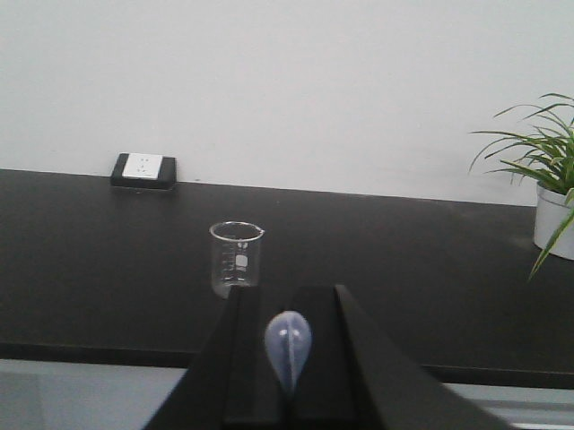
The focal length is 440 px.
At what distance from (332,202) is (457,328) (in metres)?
0.555

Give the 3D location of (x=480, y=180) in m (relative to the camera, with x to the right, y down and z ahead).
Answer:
(0.543, -0.058, 1.251)

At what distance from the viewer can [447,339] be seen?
59.3cm

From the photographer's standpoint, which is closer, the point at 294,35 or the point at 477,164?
the point at 294,35

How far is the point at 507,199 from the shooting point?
1272mm

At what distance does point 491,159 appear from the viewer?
1.231m

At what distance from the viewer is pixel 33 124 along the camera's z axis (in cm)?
115.3

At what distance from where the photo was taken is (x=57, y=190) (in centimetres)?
105.3

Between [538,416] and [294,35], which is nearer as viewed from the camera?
[538,416]

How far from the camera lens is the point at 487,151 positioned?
1225 mm

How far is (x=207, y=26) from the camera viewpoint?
3.601 feet

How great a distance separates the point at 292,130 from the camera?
118.4 centimetres

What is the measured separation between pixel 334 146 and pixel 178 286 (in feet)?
2.207

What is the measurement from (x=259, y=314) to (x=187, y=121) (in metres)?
1.118

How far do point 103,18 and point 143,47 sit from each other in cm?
11.0

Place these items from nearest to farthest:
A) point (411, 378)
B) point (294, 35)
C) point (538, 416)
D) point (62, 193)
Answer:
point (411, 378), point (538, 416), point (62, 193), point (294, 35)

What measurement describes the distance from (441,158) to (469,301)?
61.3cm

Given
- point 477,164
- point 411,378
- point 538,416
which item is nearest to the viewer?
point 411,378

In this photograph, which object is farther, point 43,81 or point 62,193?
point 43,81

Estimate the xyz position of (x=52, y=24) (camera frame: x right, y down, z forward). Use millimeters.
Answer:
(-570, -430, 1083)

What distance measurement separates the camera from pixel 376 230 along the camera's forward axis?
96.2 cm

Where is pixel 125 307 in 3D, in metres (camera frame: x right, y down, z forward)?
(-0.218, 0.144, 0.598)

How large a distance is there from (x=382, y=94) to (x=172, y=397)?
1.162 m
